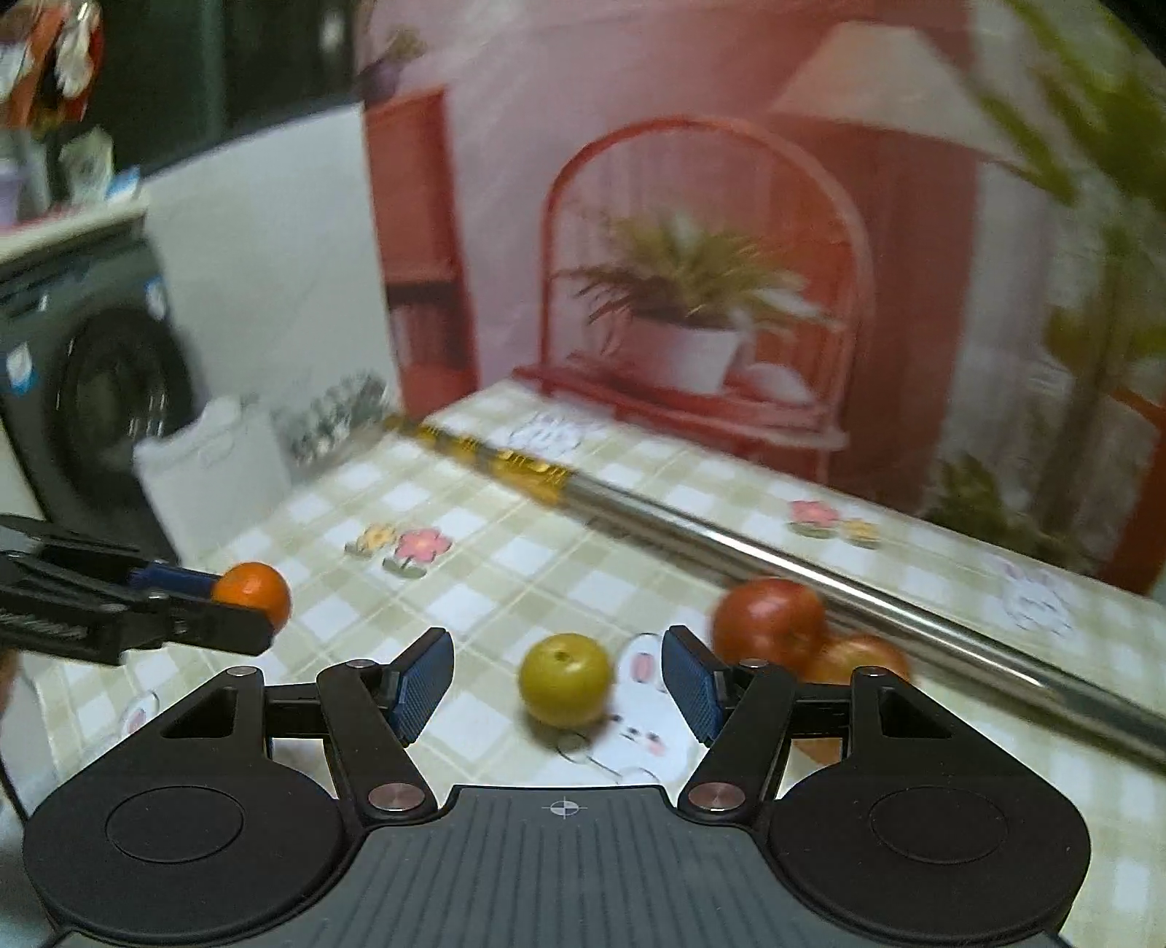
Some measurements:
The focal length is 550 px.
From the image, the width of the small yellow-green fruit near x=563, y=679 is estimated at 2 inches.
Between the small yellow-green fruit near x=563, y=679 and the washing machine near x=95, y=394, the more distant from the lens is the washing machine.
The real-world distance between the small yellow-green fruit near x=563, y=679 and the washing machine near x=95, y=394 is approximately 55 inches.
